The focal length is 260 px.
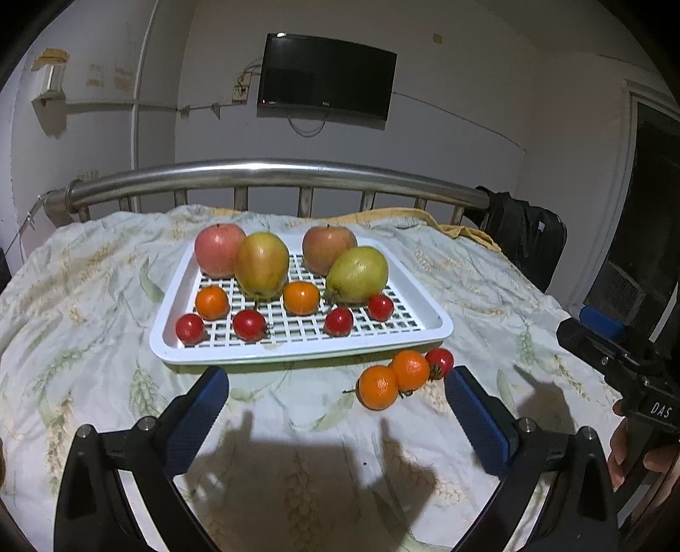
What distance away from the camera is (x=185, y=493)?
118 millimetres

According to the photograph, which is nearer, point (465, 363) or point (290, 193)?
point (465, 363)

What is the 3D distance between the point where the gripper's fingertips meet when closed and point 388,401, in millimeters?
101

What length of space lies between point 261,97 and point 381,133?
767 mm

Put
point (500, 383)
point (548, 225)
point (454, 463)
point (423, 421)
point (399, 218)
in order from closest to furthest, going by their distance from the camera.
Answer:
point (454, 463), point (423, 421), point (500, 383), point (399, 218), point (548, 225)

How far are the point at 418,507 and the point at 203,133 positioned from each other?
170.6 cm

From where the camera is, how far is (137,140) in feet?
2.363

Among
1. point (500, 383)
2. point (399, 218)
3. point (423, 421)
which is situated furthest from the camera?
point (399, 218)

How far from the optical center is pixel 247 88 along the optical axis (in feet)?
3.483

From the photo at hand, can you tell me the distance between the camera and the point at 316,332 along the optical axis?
0.896ft

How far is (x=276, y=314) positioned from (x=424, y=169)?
171.9cm

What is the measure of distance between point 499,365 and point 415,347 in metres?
0.118

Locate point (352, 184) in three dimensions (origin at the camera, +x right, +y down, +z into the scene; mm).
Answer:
(36, -234, 531)

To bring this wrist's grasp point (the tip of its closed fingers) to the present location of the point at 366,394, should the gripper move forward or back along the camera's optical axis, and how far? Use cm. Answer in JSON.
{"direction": "forward", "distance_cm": 7.5}

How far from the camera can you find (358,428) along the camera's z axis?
0.195 meters

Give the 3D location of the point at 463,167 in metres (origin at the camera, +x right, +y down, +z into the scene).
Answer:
(0.960, -0.941, 1.642)

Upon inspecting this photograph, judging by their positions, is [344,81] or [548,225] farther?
[344,81]

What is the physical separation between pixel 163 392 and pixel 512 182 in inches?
102.23

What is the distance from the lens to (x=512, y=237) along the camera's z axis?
2.167ft

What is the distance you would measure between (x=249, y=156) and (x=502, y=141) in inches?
76.17

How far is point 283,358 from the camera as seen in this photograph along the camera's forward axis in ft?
0.690

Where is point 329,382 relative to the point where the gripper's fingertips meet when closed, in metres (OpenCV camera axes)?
(-0.006, 0.048, 0.100)

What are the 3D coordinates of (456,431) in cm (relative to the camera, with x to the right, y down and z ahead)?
(11.0, 12.7, 19.7)

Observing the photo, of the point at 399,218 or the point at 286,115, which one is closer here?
the point at 399,218

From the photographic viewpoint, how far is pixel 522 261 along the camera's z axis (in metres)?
0.692

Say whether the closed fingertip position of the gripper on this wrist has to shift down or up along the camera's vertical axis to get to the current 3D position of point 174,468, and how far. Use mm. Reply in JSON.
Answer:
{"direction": "down", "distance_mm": 21}

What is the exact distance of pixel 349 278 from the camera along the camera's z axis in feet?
0.962
